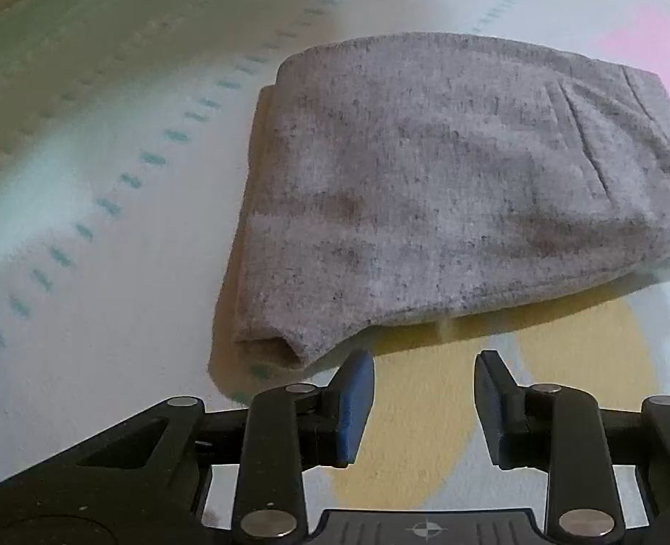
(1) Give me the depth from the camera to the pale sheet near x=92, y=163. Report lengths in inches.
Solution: 13.4 in
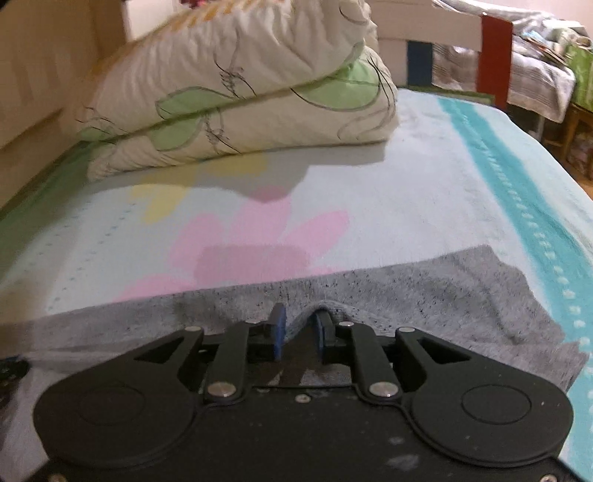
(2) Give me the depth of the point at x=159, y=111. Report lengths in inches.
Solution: 13.0 in
